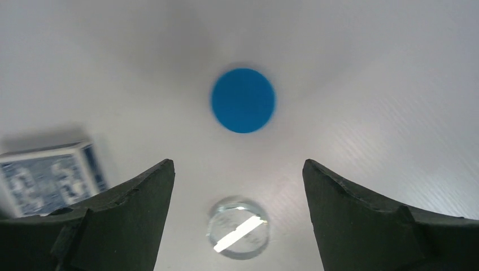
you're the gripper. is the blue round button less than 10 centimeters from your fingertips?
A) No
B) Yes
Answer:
B
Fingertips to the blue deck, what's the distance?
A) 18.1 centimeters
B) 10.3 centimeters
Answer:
A
